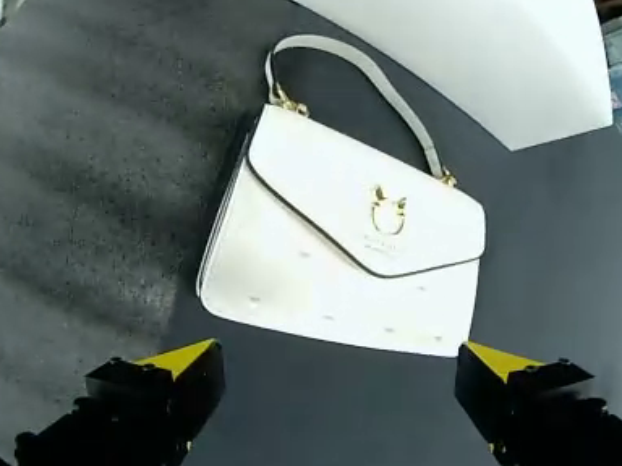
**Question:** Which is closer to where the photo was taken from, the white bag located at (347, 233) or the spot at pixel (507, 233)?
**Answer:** The white bag located at (347, 233)

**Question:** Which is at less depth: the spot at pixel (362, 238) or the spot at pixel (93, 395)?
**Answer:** The spot at pixel (93, 395)

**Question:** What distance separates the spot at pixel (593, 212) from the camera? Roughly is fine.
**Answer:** 18 inches

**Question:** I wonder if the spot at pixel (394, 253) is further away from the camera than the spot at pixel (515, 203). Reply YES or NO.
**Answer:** NO

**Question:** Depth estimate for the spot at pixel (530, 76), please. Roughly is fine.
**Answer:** 9 inches

